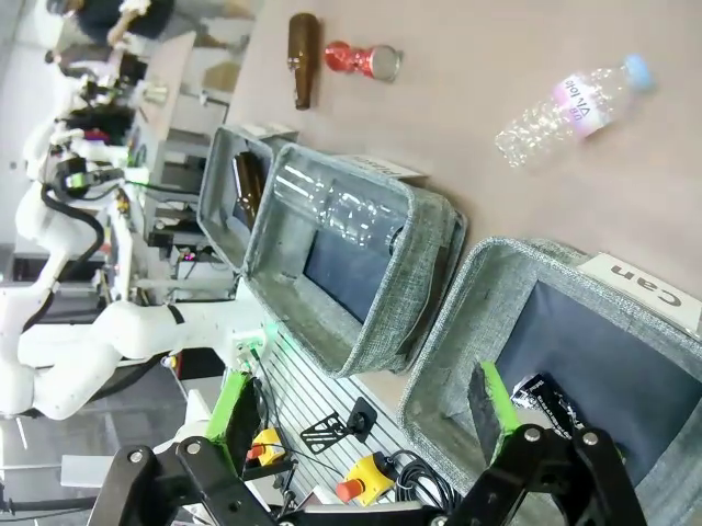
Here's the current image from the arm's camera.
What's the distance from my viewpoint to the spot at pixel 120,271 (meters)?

Looks like 2.471 meters.

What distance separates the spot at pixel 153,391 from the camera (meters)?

Roughly 3.570 meters.

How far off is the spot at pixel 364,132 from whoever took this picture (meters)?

Somewhere near 0.555 meters.

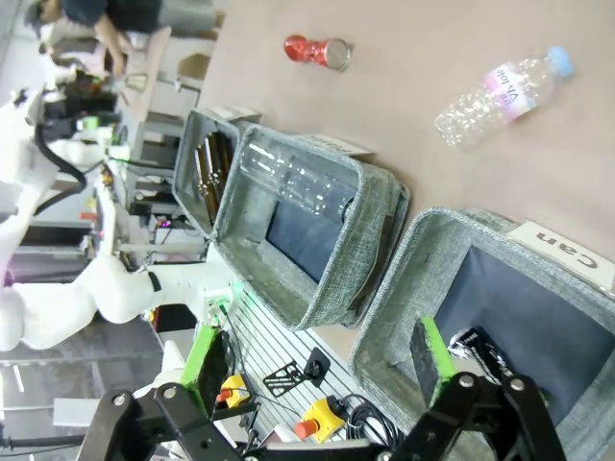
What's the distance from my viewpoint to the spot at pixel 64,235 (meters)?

Looks like 4.411 meters.

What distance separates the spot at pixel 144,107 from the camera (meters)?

Roughly 1.976 meters.

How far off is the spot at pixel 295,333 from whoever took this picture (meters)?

Somewhere near 0.800 meters.

